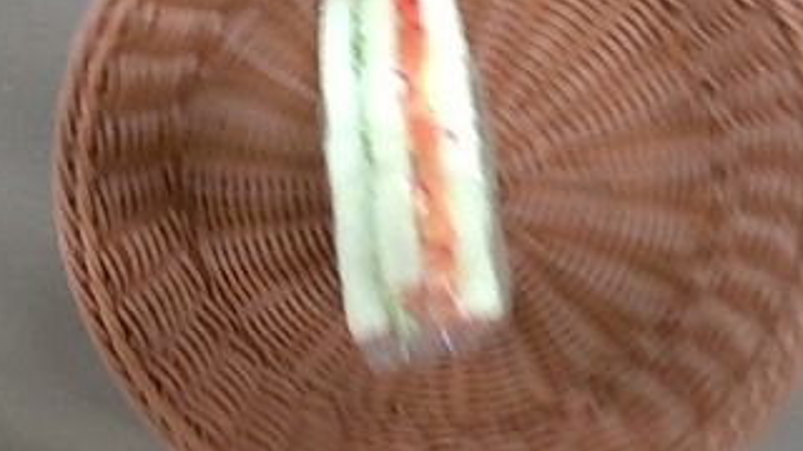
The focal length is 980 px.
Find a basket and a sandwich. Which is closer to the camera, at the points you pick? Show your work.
Basket: pixel (176, 316), depth: about 39.7 cm
Sandwich: pixel (407, 151), depth: about 30.8 cm
Compare the depths: 30.8 < 39.7
Closer: sandwich
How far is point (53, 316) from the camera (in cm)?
43.3
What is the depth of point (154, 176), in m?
0.39
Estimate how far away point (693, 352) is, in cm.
38.5
